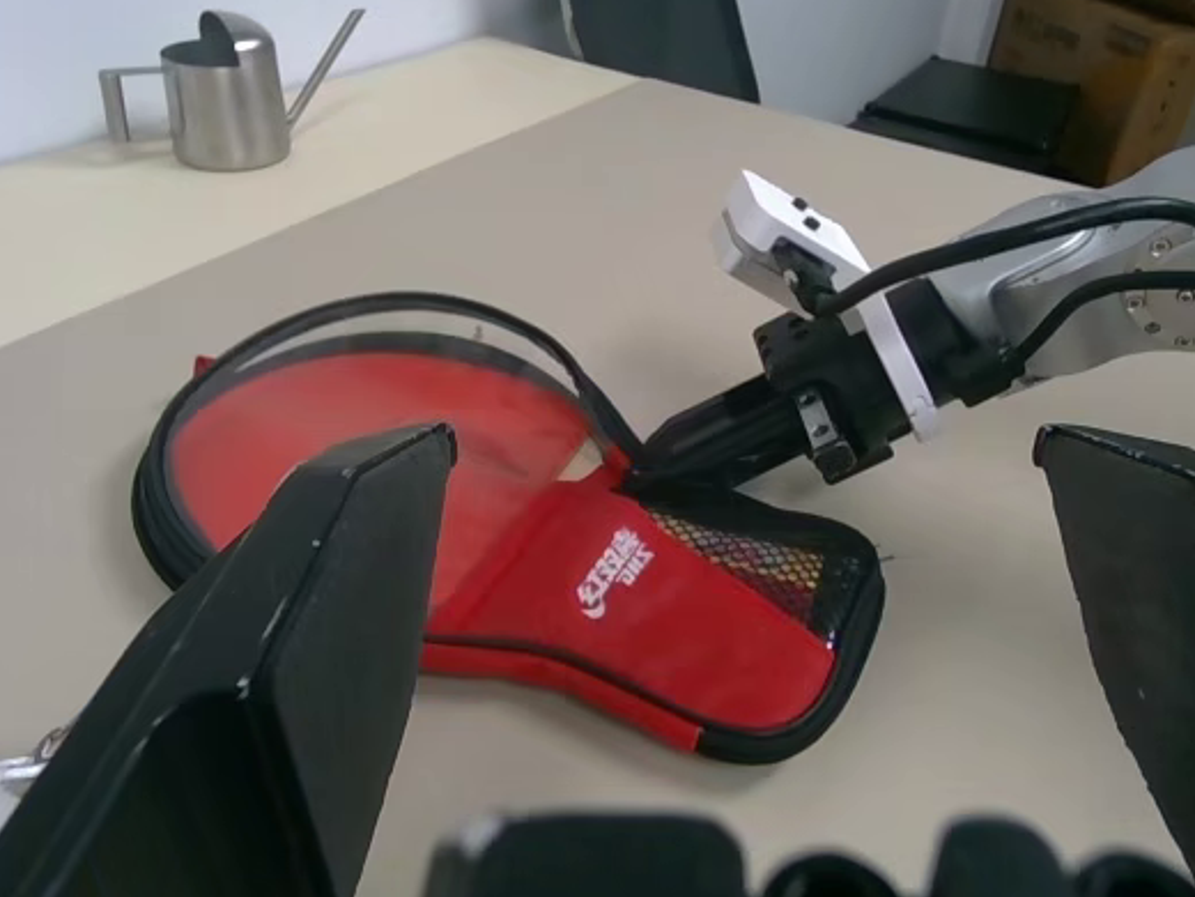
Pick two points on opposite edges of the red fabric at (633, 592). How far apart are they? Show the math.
Actual size ≈ 11.3 cm
Edges: (499, 550), (830, 654)
Size in the image = √((830 − 499)² + (654 − 550)²) = 347 px
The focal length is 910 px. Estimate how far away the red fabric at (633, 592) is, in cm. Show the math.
Depth = focal length × actual size ÷ size in the image = 910 × 11.3 ÷ 347 = 29.6 cm
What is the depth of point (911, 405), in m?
0.302
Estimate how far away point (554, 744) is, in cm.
26.7
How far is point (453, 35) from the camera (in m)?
0.870
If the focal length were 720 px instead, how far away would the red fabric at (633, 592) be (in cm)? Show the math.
Depth = focal length × actual size ÷ size in the image = 720 × 11.3 ÷ 347 = 23.4 cm
